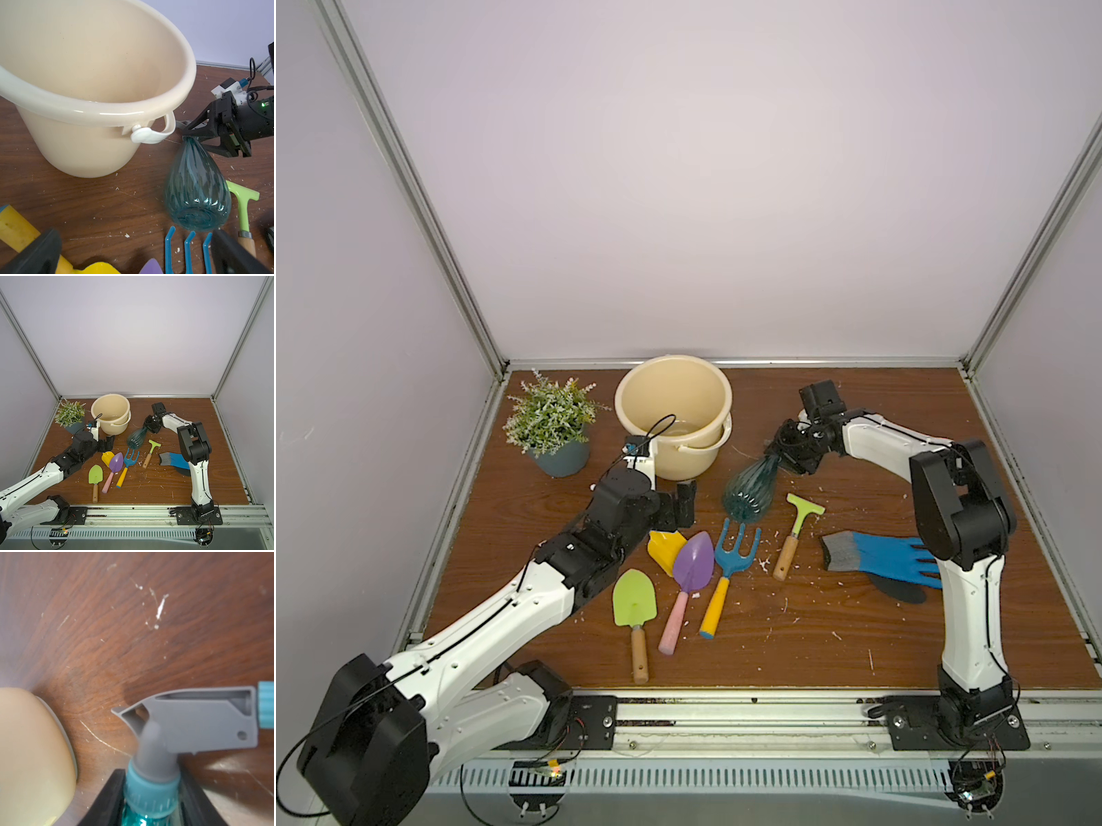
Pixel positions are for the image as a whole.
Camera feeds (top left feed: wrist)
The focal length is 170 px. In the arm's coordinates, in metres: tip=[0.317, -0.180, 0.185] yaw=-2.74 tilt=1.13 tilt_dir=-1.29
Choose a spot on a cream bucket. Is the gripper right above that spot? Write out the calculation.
Cream bucket: at (90, 150)
Going straight down, the gripper lands at: (100, 255)
Gap right in the picture ≈ -0.032 m
Gap up in the picture ≈ 0.078 m
Picture right, in the arm's axes = (cos(yaw), sin(yaw)) = (cos(-2.74), sin(-2.74)) = (-0.920, -0.391)
Picture up, in the arm's axes = (-sin(yaw), cos(yaw)) = (0.391, -0.920)
Move = gap right × picture right + gap up × picture up = -0.032 × (-0.920, -0.391) + 0.078 × (0.391, -0.920) = (0.060, -0.059) m
New position = tip + move = (0.317, -0.180) + (0.060, -0.059) = (0.377, -0.239) m
Distance to move = √(0.060² + (-0.059)²) = 0.084 m
Lined up (within 0.02 m)? 0.084 ≥ 0.02, so no
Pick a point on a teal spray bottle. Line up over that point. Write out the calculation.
Teal spray bottle: at (197, 189)
Going straight down, the gripper lands at: (100, 255)
Gap right in the picture ≈ 0.111 m
Gap up in the picture ≈ 0.065 m
Picture right, in the arm's axes = (cos(yaw), sin(yaw)) = (cos(-2.74), sin(-2.74)) = (-0.920, -0.391)
Picture up, in the arm's axes = (-sin(yaw), cos(yaw)) = (0.391, -0.920)
Move = gap right × picture right + gap up × picture up = 0.111 × (-0.920, -0.391) + 0.065 × (0.391, -0.920) = (-0.077, -0.103) m
New position = tip + move = (0.317, -0.180) + (-0.077, -0.103) = (0.240, -0.283) m
Distance to move = √((-0.077)² + (-0.103)²) = 0.129 m
Lined up before moving (within 0.02 m)? 0.129 ≥ 0.02, so no
